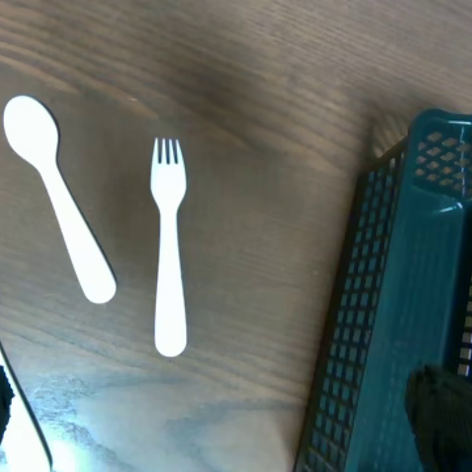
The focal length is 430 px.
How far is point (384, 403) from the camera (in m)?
0.325
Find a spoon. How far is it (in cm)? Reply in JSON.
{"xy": [30, 125], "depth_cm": 30.6}
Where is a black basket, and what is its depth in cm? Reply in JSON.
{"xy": [452, 281], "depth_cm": 35.0}
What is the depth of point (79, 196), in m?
0.306
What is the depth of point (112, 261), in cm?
30.4
